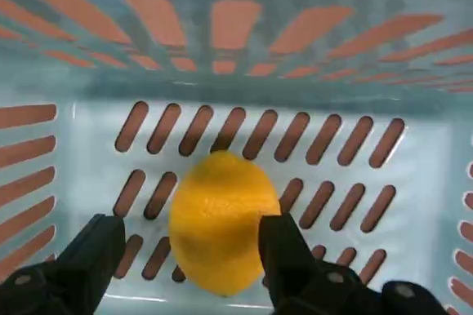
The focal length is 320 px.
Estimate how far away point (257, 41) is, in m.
0.098
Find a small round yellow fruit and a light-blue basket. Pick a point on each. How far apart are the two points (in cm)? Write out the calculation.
Small round yellow fruit: at (223, 222), depth ≈ 16.4 cm
Light-blue basket: at (220, 21), depth ≈ 7.9 cm
Gap in the image plane ≈ 7.7 cm
Depth gap = 16.4 - 7.9 = 8.5 cm
Total distance = √(gap in the image plane² + depth gap²) = √(7.7² + 8.5²) = 11.5 cm
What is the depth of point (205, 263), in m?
0.170
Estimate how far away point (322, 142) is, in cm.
21.5
